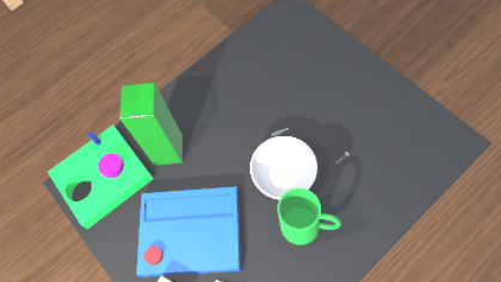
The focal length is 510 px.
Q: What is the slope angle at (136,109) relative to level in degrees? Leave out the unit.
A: 1
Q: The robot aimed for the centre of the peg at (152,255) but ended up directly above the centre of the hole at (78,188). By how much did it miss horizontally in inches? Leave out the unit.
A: 8.1
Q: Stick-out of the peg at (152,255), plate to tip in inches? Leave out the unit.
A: 0.4
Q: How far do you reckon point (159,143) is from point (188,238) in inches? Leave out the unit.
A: 7.2
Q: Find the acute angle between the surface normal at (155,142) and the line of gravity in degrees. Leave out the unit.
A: 90
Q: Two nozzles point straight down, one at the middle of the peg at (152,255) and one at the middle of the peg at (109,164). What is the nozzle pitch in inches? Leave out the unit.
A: 7.7
